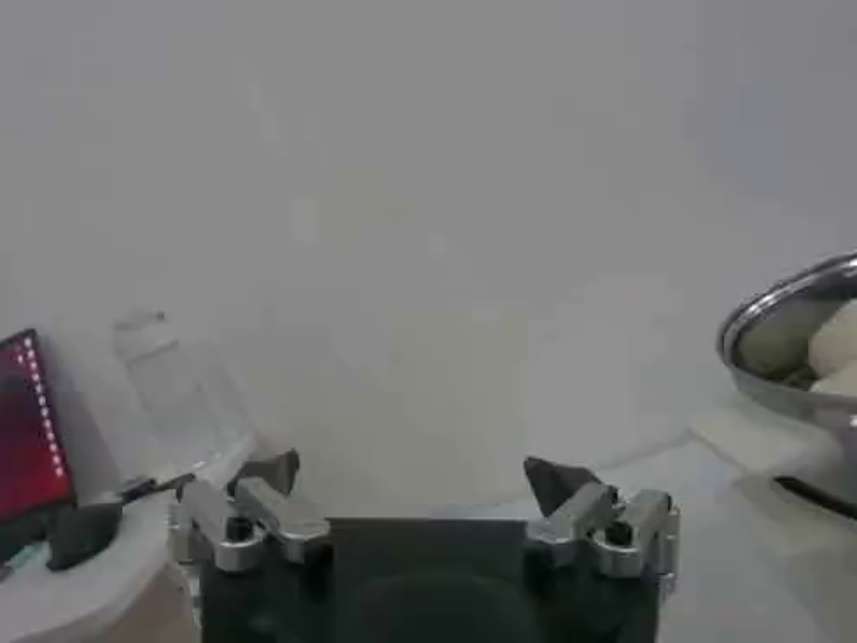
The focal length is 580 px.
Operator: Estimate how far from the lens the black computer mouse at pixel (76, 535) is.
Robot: 0.592 m.
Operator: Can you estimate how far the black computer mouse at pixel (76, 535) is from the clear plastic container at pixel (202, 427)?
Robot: 0.183 m.
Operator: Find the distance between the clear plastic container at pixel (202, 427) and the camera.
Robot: 0.724 m.
